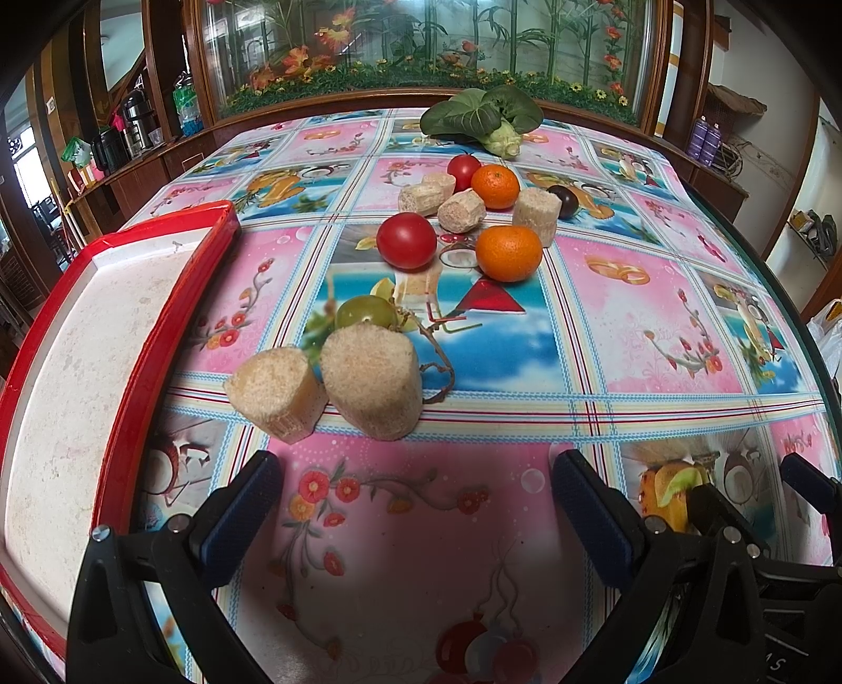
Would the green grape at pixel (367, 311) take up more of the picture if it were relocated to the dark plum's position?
No.
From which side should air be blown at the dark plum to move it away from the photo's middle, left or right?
Left.
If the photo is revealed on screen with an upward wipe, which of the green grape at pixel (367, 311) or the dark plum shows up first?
The green grape.
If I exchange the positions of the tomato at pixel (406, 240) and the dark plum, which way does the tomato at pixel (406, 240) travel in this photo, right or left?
Right.
